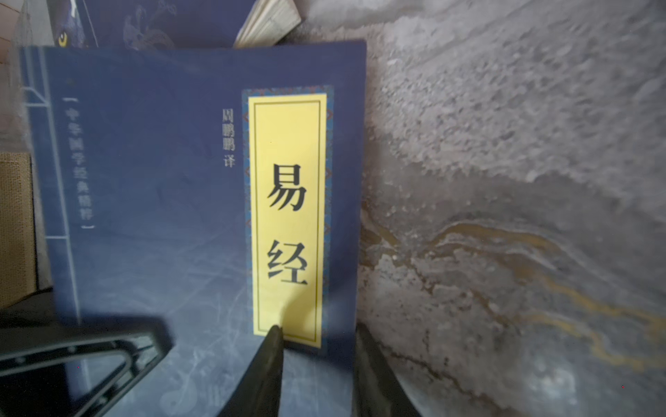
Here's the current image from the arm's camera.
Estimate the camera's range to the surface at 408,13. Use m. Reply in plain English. Looks like 0.084 meters.
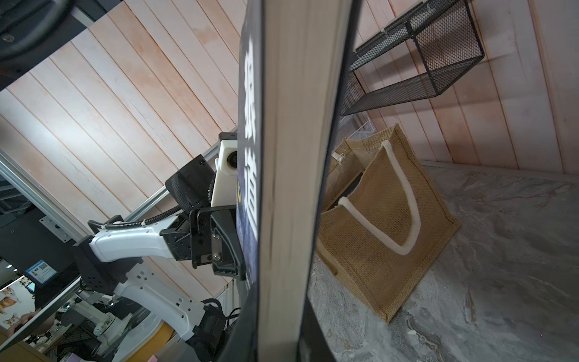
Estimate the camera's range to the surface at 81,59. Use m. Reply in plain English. Looks like 0.631 meters.
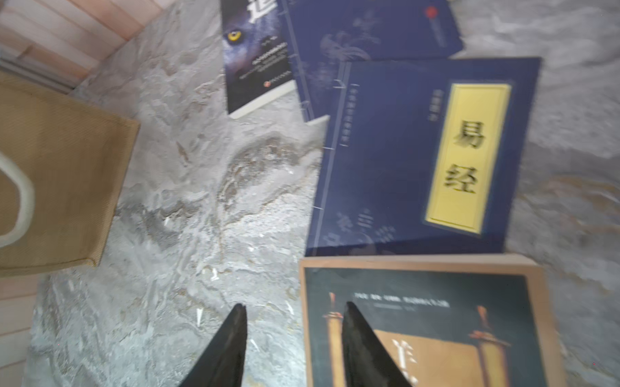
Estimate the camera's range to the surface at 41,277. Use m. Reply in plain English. Looks like 0.503 meters.
